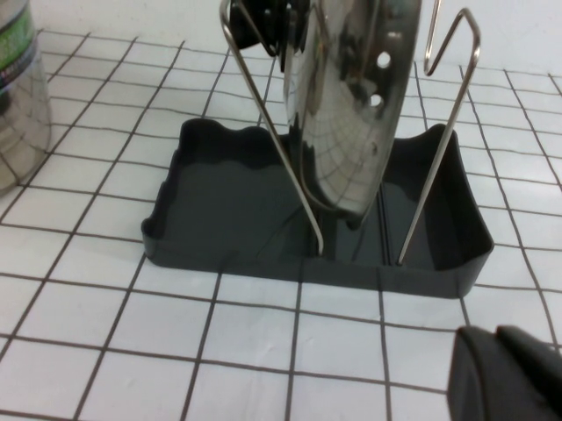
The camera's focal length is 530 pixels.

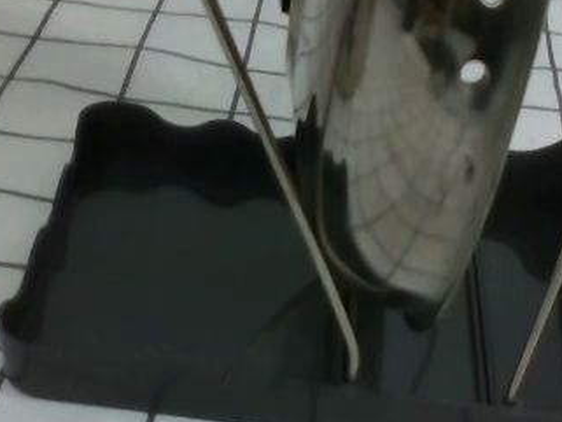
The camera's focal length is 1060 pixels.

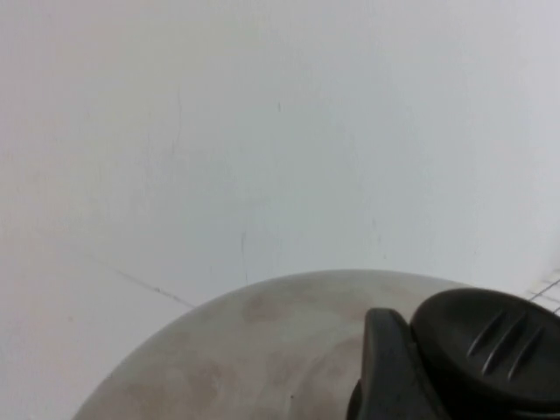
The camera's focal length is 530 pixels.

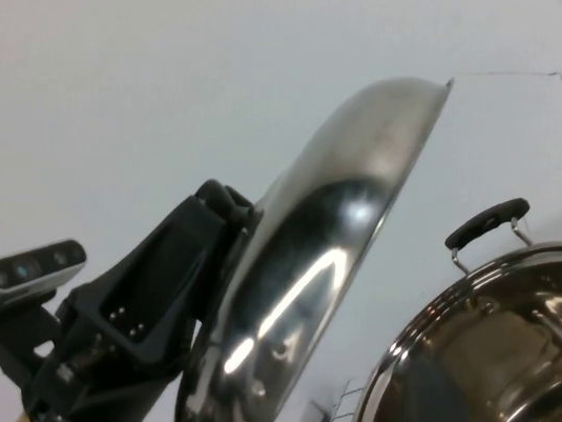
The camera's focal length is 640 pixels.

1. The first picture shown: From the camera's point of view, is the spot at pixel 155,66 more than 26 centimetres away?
Yep.
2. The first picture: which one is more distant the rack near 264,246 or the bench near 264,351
The rack.
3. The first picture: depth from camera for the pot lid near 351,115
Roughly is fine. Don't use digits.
Twenty-two centimetres.
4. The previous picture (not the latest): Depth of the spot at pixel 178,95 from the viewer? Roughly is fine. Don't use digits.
Thirty-four centimetres.
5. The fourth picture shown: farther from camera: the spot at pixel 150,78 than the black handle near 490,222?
Yep.
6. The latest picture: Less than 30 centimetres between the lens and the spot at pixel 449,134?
Nope.
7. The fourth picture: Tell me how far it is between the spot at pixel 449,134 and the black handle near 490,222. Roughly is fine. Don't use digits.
Eleven centimetres.
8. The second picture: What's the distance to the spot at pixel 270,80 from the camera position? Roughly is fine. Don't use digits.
Forty-nine centimetres.
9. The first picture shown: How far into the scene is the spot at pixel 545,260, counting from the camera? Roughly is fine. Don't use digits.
Thirty-six centimetres.
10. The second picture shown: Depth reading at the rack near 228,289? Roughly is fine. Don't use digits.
Thirty-eight centimetres.
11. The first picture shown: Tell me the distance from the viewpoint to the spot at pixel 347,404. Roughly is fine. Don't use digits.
Twenty-seven centimetres.
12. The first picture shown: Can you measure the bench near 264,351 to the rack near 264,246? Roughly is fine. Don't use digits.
Eight centimetres.
